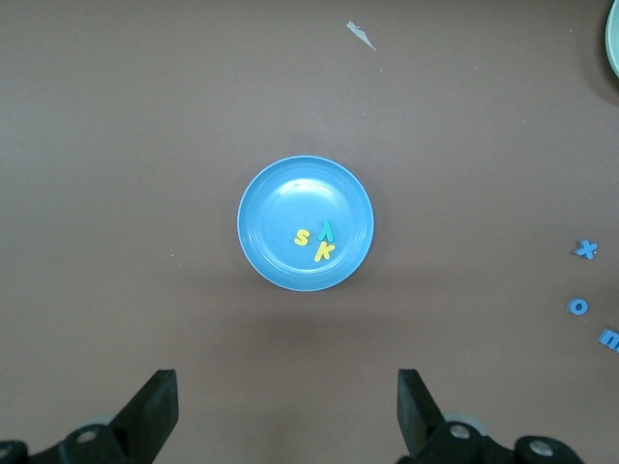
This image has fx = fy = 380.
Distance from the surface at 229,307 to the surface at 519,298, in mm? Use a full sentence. The distance of the surface at 519,298 from the surface at 229,307 is about 447 millimeters.
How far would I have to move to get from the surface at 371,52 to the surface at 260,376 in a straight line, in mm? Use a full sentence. The actual distance between the surface at 371,52 and the surface at 260,376 is close to 518 millimeters.
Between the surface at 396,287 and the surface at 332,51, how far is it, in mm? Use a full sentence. As the crow flies, the surface at 332,51 to the surface at 396,287 is 360 millimeters.
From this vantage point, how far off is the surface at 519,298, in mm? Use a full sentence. In this image, the depth of the surface at 519,298 is roughly 570 millimeters.
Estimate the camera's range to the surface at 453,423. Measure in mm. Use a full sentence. The camera sees the surface at 453,423 at a depth of 109 millimeters.
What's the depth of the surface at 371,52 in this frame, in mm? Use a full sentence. The surface at 371,52 is at a depth of 536 millimeters.
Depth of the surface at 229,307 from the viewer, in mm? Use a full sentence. The distance from the camera to the surface at 229,307 is 583 millimeters.
